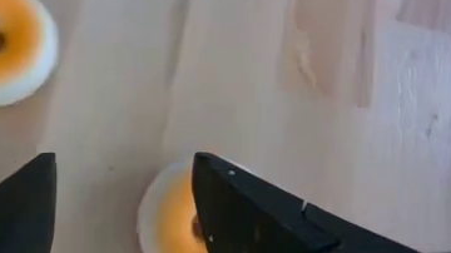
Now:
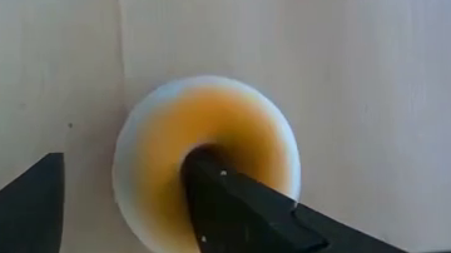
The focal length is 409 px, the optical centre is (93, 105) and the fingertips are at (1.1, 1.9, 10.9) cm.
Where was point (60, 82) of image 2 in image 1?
[113, 135]
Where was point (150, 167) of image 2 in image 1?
[172, 217]
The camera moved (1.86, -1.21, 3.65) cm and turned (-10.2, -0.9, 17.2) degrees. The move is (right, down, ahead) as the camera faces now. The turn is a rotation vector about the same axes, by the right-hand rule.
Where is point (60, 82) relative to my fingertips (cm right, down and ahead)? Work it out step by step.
In image 1: (113, 135)
Lens distortion: small
With the camera's turn undone = (113, 135) rotated by (10.2, 0.9, -17.2) degrees = (117, 55)
Disparity in x = 117 - 60 = 57 px
Pixels from centre = 117 - 93 = 24 px
Depth = (focal length · move right - pixels from centre · move ahead) / disparity = (409 · 1.86 - 24 · 3.65) / 57 = (760.74 - 87.6) / 57 = 673.14 / 57 = 11.8 cm
Right of the camera = (x - centre x) · depth / focal length = (60 - 93) · 11.8 / 409 = -1.0 cm
Down from the camera = (y - centre y) · depth / focal length = (82 - 105) · 11.8 / 409 = -0.7 cm
From the fingertips = (right, down, depth) - fingertips = (-1.0, -0.7, 11.8) - (1.1, 1.9, 10.9) = (-2.1, -2.6, 0.9) cm
Between the fingers? no
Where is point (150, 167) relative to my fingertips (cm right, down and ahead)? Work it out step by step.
In image 1: (172, 217)
Lens distortion: small
With the camera's turn undone = (172, 217) rotated by (10.2, 0.9, -17.2) degrees = (195, 115)
Disparity in y = 115 - 167 = -52 px
Pixels from centre = 115 - 105 = 10 px
Depth = (focal length · move down - pixels from centre · move ahead) / disparity = (409 · (-1.21) - 10 · 3.65) / (-52) = (-494.89 - 36.5) / (-52) = -531.39 / (-52) = 10.2 cm
Right of the camera = (x - centre x) · depth / focal length = (150 - 93) · 10.2 / 409 = 1.4 cm
Down from the camera = (y - centre y) · depth / focal length = (167 - 105) · 10.2 / 409 = 1.5 cm
From the fingertips = (right, down, depth) - fingertips = (1.4, 1.5, 10.2) - (1.1, 1.9, 10.9) = (0.3, -0.4, -0.7) cm
Between the fingers? yes
